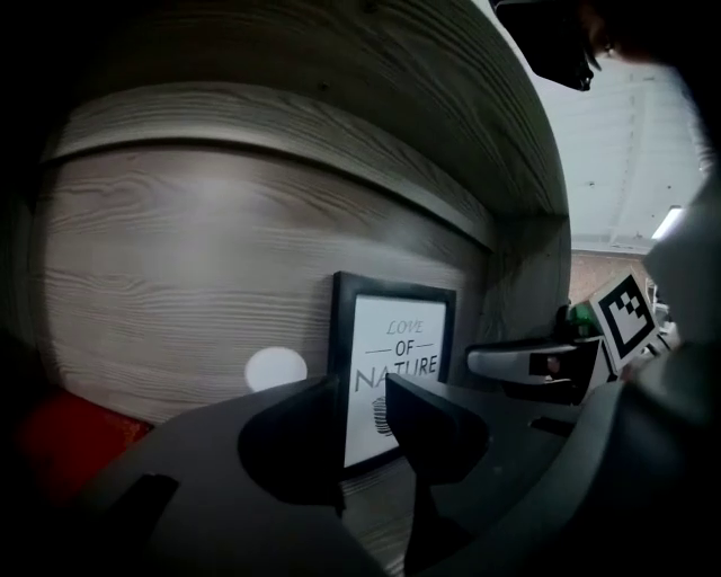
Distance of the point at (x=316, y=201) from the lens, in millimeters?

121 millimeters

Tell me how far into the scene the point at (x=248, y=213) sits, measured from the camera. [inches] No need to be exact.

4 inches

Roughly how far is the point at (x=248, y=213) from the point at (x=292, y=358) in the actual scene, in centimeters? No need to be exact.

12 centimeters

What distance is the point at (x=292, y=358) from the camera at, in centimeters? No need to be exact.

13 centimeters

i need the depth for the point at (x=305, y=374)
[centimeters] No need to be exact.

14 centimeters

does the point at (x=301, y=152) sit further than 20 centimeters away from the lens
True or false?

False

